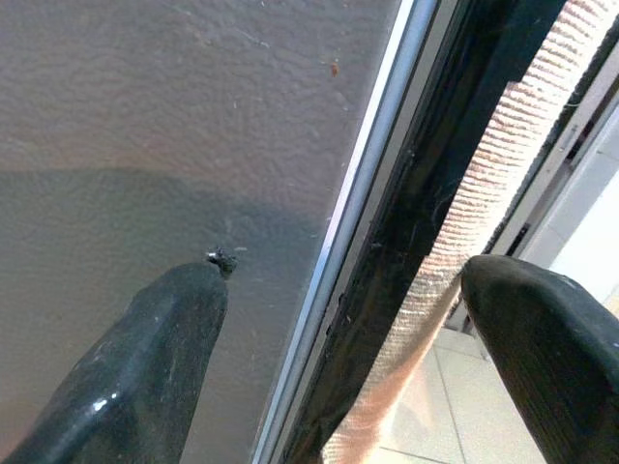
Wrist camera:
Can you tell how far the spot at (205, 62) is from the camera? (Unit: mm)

Roughly 88 mm.

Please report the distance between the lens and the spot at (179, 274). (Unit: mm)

Roughly 87 mm.

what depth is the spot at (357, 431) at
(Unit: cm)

Roughly 12.5 cm.

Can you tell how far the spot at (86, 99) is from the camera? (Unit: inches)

Roughly 3.8 in.

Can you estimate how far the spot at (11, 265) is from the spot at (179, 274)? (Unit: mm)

Roughly 79 mm.

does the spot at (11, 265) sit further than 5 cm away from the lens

Yes.

